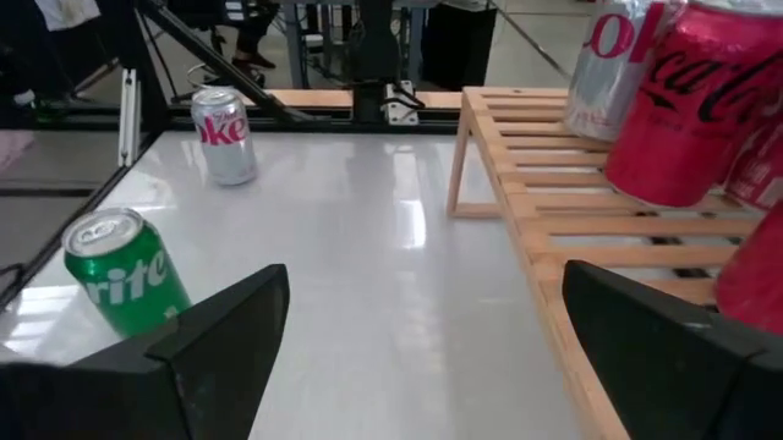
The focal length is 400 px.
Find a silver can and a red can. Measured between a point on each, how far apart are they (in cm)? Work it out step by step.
Silver can: pixel (218, 114), depth ≈ 50.1 cm
Red can: pixel (716, 69), depth ≈ 20.9 cm
Difference in the image plane ≈ 39.7 cm
Depth difference = 50.1 - 20.9 = 29.2 cm
Total distance = √(difference in the image plane² + depth difference²) = √(39.7² + 29.2²) = 49.3 cm
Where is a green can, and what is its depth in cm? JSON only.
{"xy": [118, 260], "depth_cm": 29.8}
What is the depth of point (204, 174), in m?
0.60
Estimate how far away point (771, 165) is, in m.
0.25
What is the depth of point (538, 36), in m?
3.81
